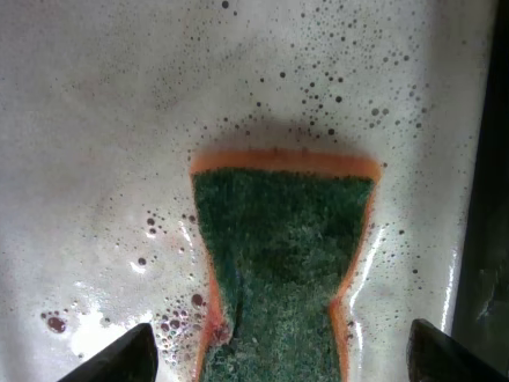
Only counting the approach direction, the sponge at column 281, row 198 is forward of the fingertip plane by 2.7 cm.
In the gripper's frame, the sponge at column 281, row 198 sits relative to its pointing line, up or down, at 2.8 cm up.
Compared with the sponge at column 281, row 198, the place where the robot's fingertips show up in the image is lower.
